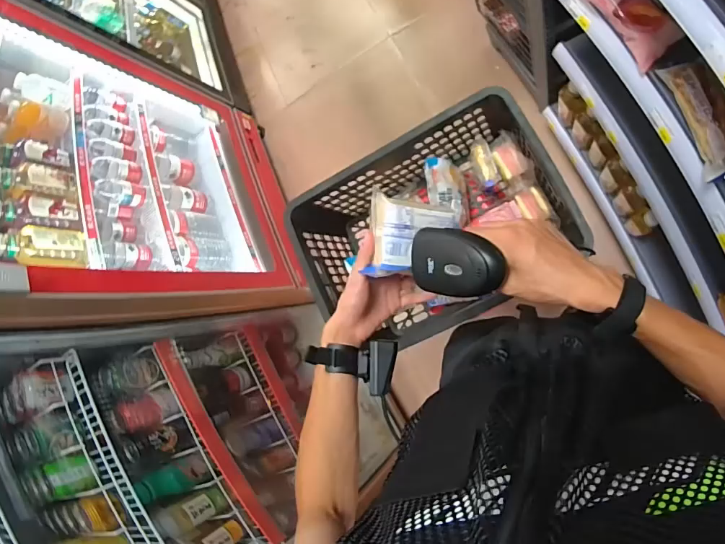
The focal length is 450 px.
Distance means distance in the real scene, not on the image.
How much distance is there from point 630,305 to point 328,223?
0.667m

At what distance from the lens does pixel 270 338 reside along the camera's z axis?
4.590 feet

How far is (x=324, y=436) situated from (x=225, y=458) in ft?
1.683

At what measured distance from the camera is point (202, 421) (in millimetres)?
873

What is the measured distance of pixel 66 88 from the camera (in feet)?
3.062

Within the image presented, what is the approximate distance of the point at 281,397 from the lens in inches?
45.79

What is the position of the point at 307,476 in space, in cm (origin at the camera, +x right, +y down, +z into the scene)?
(-6.6, 22.9, 45.7)

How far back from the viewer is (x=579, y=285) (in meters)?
0.356

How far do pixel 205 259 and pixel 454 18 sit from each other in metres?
1.293

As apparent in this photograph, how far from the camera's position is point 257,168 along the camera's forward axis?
1.589m

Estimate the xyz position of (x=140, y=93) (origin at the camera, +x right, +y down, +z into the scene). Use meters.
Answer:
(-0.720, -0.521, 1.189)

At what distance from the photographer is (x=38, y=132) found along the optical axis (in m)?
0.912

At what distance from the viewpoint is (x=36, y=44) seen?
0.804 metres

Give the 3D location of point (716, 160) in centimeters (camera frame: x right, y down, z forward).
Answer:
(49.4, -13.9, 46.3)

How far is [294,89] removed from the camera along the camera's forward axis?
174.4 centimetres

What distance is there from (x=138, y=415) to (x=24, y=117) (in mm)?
959
